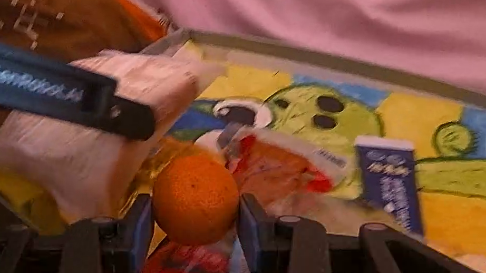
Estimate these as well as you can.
Q: I'd like to know the width of the small orange. In centimeters, please. Round it. Number only.
A: 3
Q: depth of the small orange
In centimeters, please. Round it. Number only.
A: 13
